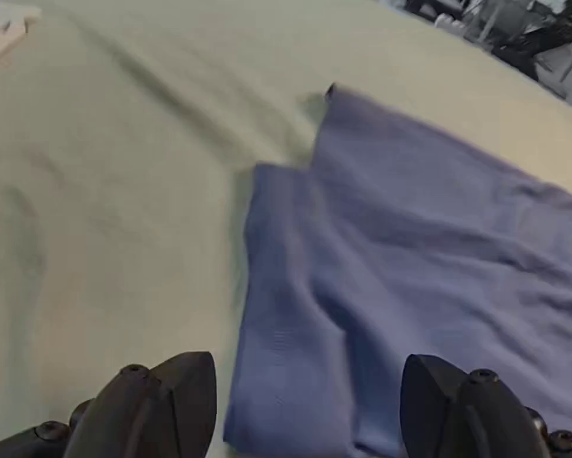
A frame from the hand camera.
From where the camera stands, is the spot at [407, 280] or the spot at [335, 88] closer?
the spot at [407, 280]

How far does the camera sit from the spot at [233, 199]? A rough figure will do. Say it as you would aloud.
two hundred nine millimetres

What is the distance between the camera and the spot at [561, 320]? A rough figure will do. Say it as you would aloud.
two hundred six millimetres

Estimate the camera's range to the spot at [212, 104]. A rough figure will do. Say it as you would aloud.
two hundred sixty-five millimetres

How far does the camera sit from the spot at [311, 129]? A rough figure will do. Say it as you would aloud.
two hundred seventy-three millimetres

